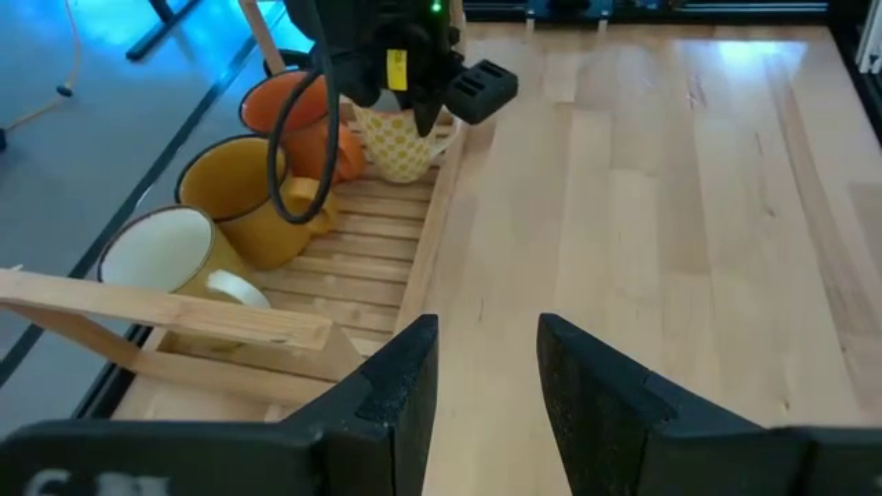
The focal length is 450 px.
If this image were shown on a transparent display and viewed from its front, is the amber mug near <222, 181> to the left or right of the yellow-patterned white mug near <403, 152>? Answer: left
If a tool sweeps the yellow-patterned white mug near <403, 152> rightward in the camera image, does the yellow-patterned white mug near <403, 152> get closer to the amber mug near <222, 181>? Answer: no
